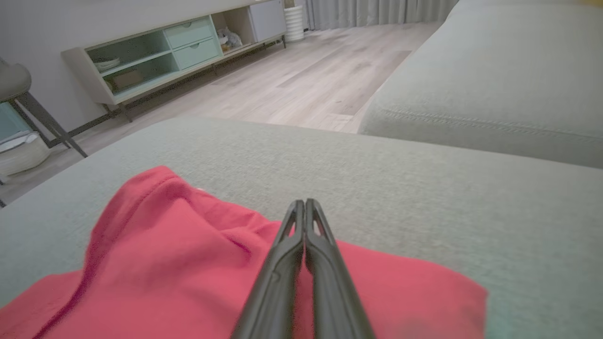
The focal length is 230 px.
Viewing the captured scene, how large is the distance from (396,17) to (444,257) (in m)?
3.563

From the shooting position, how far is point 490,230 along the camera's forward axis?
0.475 feet

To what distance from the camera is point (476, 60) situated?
0.432 meters

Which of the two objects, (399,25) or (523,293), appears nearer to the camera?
(523,293)

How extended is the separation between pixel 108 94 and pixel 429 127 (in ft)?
6.202

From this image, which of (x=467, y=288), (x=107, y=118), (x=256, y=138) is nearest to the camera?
(x=467, y=288)

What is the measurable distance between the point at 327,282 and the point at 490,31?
0.824 metres

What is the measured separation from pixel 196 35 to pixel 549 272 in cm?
232.6

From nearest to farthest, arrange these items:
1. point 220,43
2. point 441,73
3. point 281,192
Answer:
point 281,192 < point 441,73 < point 220,43

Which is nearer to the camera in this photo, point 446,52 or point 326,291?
point 326,291

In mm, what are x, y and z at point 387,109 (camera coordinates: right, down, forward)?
(152, -141, 412)

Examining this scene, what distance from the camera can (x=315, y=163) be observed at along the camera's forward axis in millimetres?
239

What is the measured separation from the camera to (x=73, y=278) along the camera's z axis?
0.425ft

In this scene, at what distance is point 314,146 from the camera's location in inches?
10.85

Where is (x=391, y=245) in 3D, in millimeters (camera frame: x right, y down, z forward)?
(56, 36, 146)

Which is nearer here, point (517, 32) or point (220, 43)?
point (517, 32)

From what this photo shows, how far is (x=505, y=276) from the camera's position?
120 mm

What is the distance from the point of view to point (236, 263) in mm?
115

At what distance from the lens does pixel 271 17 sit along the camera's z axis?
234.6 cm

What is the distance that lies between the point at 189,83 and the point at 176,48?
1.544ft

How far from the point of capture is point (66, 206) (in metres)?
0.258

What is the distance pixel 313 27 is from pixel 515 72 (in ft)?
12.078

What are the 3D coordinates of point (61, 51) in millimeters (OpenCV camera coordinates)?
(-1573, -900, 1424)
